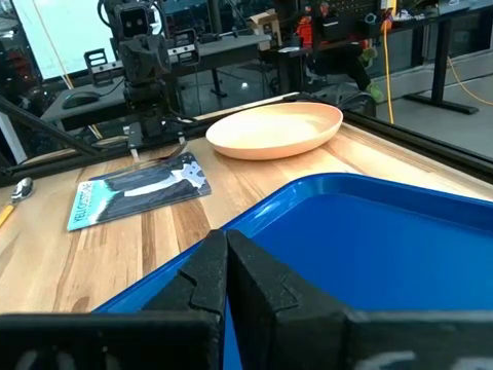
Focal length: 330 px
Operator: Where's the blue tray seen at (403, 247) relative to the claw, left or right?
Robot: For the blue tray seen at (403, 247), it's right.
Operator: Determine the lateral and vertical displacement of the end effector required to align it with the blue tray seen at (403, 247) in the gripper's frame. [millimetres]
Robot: It's 185 millimetres right and 110 millimetres down in the gripper's frame.
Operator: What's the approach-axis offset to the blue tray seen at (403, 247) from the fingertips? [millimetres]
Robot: Approximately 178 millimetres.
